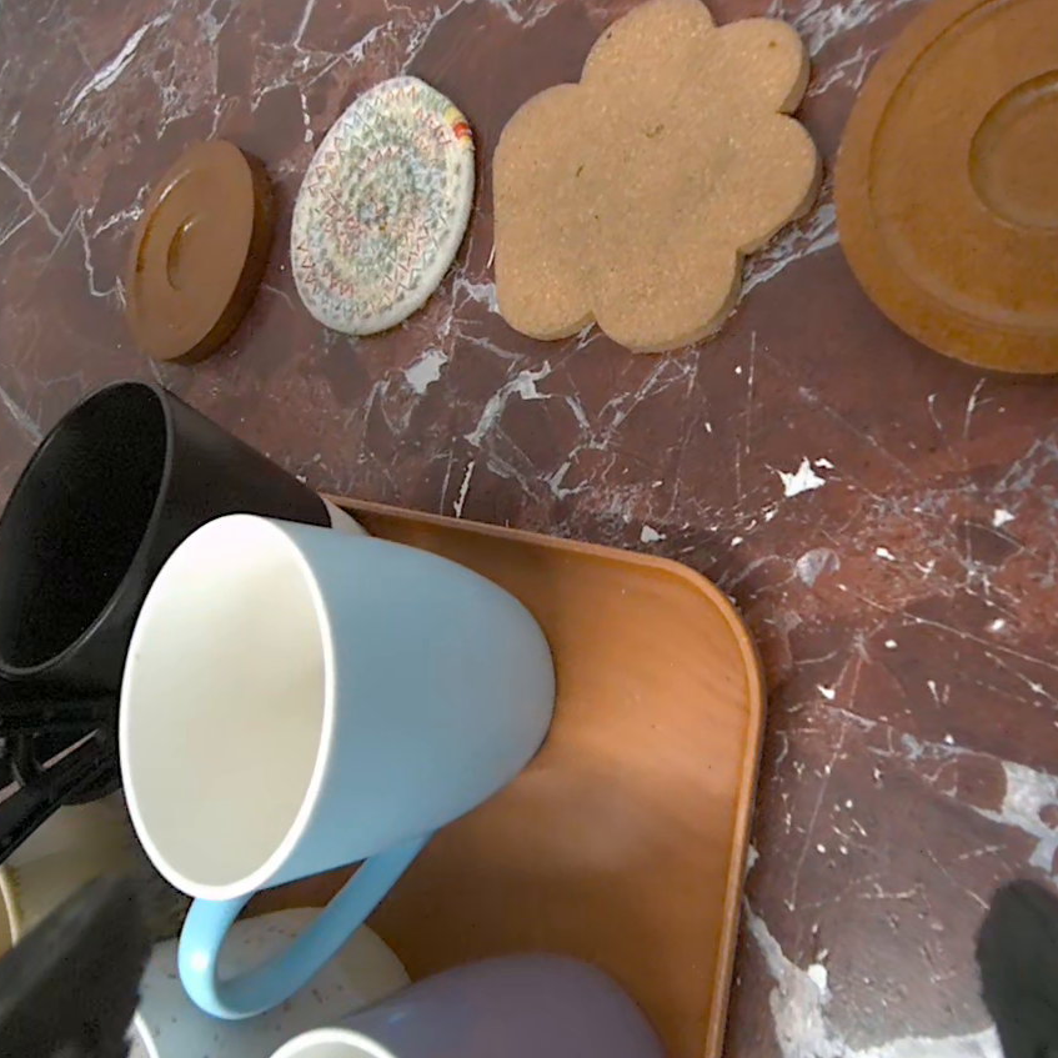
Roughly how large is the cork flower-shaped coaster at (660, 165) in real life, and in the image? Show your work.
Physical size ≈ 11.8 cm
Edge pixels: (651, 2), (659, 350)
Size in pixels = √((659 − 651)² + (350 − 2)²) = 348 px
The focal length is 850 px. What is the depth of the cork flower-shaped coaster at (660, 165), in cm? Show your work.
Distance = focal length × physical size ÷ size in pixels = 850 × 11.8 ÷ 348 = 28.8 cm
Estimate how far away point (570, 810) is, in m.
0.26
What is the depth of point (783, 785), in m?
0.23
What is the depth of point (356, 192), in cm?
37.0
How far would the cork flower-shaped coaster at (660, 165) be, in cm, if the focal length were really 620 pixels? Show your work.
Distance = focal length × physical size ÷ size in pixels = 620 × 11.8 ÷ 348 = 21.0 cm
